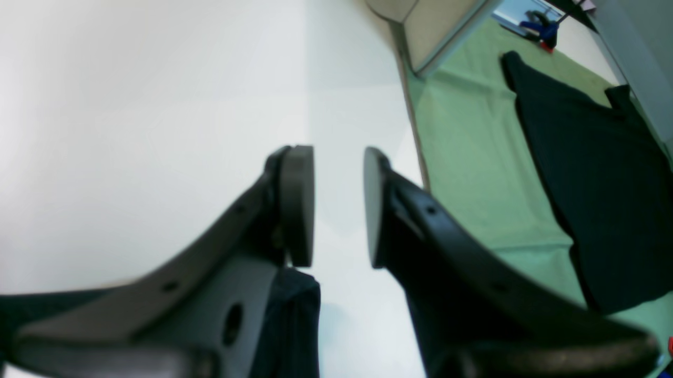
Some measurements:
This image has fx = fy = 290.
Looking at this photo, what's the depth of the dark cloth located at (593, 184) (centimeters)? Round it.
Maybe 49 centimeters.

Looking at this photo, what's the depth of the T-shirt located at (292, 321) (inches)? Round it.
Depth: 8 inches.

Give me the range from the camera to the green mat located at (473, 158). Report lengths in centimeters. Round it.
It's roughly 37 centimeters from the lens.

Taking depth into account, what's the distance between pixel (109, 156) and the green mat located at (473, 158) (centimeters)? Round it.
It comes to 38 centimeters.

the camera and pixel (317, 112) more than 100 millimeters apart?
Yep.

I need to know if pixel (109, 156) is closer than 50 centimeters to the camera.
Yep.

